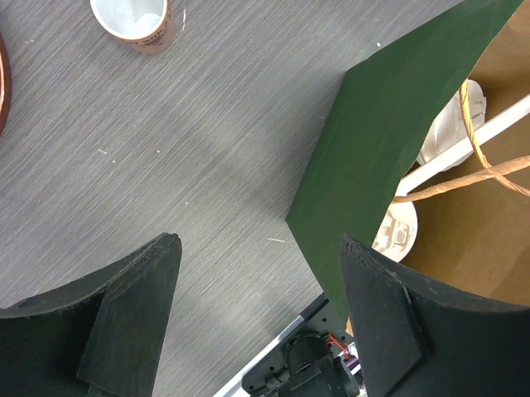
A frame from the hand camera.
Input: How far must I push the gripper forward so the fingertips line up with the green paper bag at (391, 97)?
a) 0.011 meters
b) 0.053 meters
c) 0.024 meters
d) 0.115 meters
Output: d
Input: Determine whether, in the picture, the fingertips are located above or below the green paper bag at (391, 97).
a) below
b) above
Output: a
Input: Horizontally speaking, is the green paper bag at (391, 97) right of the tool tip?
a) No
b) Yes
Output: b
